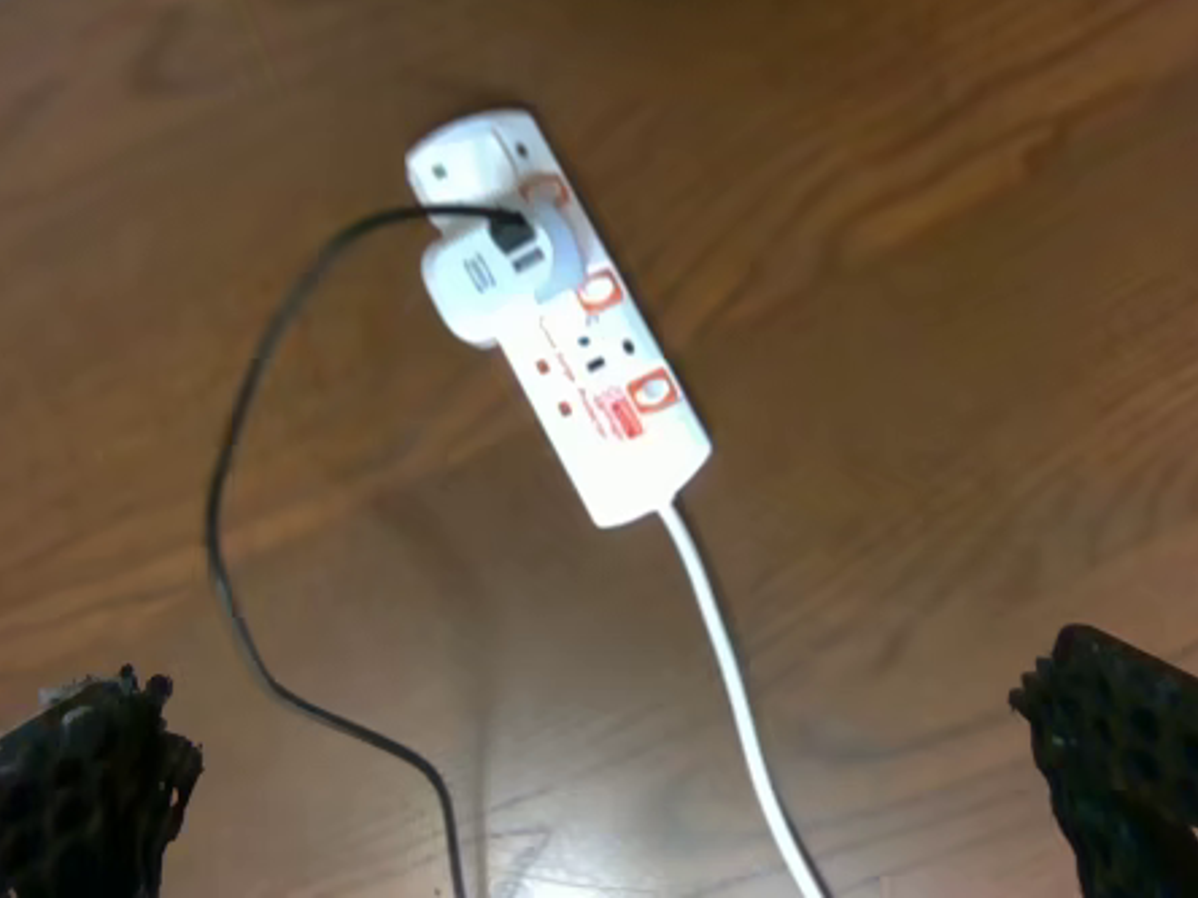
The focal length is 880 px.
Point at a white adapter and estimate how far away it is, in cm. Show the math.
Location: (527, 287)
Opposite edges: (439, 129), (651, 511)
Span in pixels = sqrt((651 - 439)^2 + (511 - 129)^2) = 437 px
Actual span: about 20.8 cm
Distance from the camera = focal length * actual span / span in pixels = 880 * 20.8 / 437 = 41.9 cm
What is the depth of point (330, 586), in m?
0.434
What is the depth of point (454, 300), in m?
0.384
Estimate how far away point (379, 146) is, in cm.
45.3
